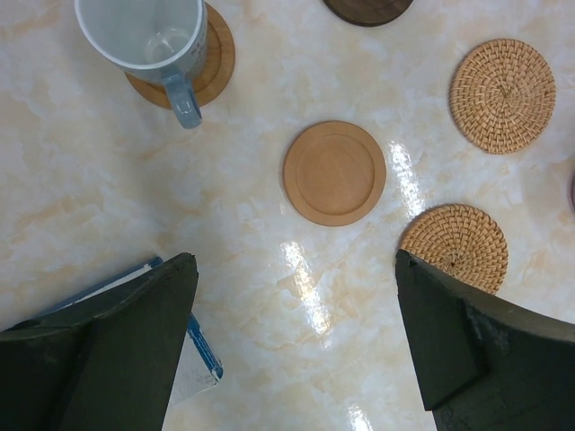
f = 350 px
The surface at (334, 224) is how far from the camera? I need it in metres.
0.305

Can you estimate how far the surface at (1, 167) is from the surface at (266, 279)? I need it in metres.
0.234

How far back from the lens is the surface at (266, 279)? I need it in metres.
0.311

